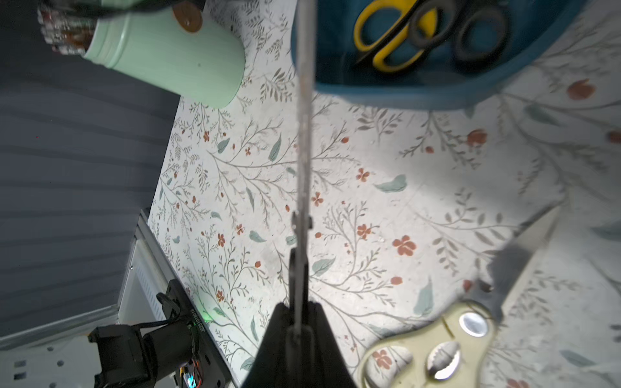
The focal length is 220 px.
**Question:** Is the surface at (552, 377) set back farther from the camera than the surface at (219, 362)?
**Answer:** No.

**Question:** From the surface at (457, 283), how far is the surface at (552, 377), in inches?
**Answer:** 2.5 inches.

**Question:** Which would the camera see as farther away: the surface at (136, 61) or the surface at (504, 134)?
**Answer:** The surface at (136, 61).

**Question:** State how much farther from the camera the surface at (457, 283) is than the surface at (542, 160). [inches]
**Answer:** 0.9 inches.

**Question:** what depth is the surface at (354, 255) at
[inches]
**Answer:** 8.2 inches.

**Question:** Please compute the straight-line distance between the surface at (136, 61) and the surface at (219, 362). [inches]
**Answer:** 14.8 inches.

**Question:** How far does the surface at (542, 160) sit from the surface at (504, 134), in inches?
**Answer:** 1.0 inches.

